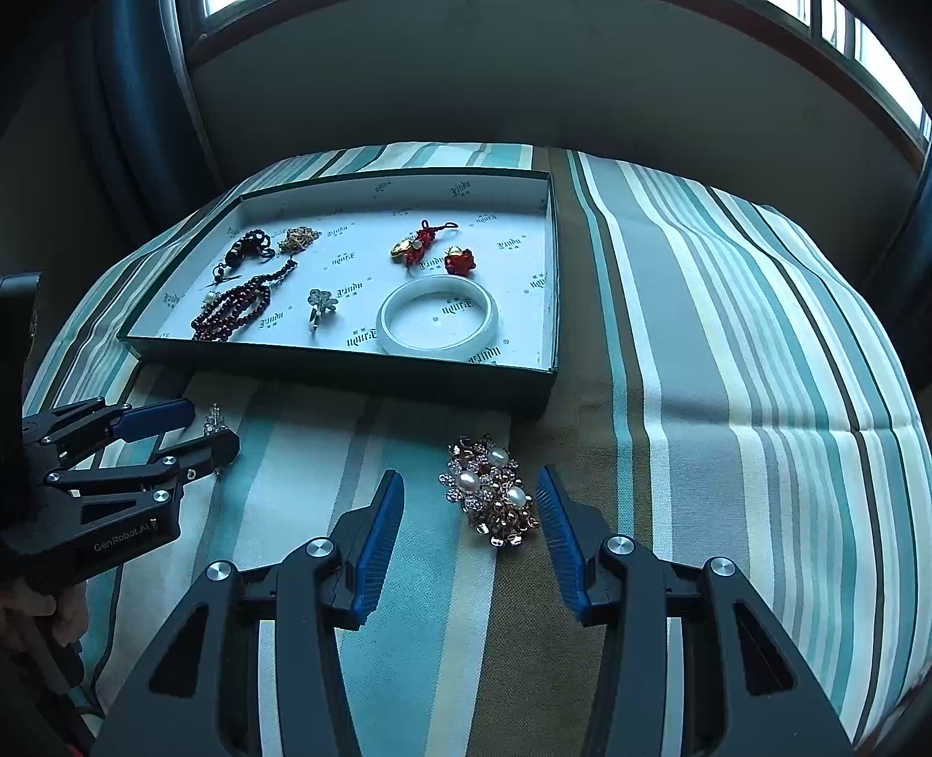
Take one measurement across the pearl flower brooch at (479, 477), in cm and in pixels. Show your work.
Physical span: about 5.1 cm
Edge pixels: (450, 445), (528, 533)
Span in pixels = sqrt((528 - 450)^2 + (533 - 445)^2) = 118 px
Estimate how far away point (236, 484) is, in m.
0.154
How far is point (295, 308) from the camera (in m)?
0.221
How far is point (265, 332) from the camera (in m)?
0.210
